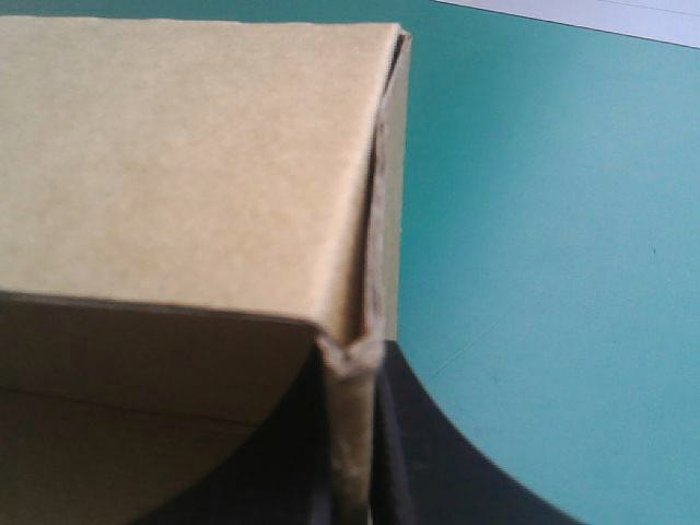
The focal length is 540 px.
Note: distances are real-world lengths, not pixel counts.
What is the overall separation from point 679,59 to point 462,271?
0.26 metres

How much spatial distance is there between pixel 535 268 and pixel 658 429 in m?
0.10

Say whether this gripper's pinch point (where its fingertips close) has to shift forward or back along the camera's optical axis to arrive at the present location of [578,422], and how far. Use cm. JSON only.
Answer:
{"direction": "forward", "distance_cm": 12.1}

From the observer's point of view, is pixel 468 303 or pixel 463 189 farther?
pixel 463 189

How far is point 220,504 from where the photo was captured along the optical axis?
6.2 cm

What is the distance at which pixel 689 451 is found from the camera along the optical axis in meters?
0.23

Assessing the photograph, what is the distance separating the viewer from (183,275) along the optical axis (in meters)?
0.10

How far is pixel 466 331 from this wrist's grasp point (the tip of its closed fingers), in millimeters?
166

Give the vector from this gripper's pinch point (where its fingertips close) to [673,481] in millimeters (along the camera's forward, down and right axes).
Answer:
(103, 69, 133)

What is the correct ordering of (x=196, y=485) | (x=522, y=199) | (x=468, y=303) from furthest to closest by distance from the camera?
(x=522, y=199) → (x=468, y=303) → (x=196, y=485)

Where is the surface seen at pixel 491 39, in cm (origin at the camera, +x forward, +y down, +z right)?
(44.8, -16.2, 11.7)

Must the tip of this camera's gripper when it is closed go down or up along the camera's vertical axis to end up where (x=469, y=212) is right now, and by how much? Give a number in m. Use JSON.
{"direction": "up", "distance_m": 0.047}

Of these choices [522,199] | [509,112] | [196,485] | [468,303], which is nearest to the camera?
[196,485]

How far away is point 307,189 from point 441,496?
0.219 ft

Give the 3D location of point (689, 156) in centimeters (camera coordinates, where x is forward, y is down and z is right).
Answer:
(34.0, -5.0, 21.2)

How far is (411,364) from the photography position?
0.883ft

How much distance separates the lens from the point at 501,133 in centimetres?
37.1

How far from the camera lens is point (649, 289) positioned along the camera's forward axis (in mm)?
283

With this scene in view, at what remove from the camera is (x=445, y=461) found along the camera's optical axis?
0.07 meters

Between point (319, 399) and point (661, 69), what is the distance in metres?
0.41

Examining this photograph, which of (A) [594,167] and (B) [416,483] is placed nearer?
(B) [416,483]

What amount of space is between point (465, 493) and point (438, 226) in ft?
0.86

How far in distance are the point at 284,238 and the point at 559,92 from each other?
0.35 m

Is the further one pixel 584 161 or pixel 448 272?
pixel 584 161

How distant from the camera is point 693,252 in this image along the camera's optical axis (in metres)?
0.29

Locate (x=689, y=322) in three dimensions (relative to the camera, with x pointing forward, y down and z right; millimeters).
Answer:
(270, 42, 168)

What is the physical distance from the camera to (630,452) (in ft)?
0.77
